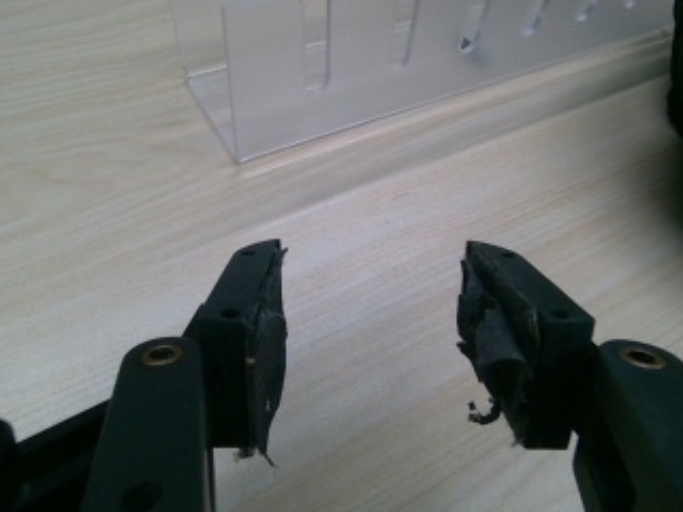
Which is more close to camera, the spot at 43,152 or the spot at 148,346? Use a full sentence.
Of the spot at 43,152 and the spot at 148,346, nearest the camera position is the spot at 148,346.
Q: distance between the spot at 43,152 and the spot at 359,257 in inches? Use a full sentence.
The Euclidean distance from the spot at 43,152 to the spot at 359,257 measures 5.5 in.
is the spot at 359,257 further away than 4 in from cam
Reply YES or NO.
YES
